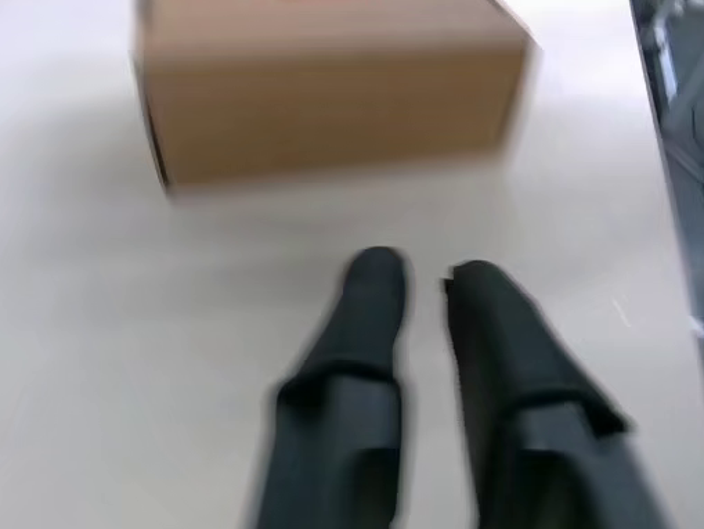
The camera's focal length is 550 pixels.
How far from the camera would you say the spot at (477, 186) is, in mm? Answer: 229 mm.
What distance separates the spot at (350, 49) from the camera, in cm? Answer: 18.7 cm.
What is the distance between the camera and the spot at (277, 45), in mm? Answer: 186 mm.
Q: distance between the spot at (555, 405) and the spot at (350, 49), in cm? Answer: 15.4 cm.
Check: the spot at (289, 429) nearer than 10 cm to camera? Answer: Yes.
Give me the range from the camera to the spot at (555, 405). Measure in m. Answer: 0.067 m.
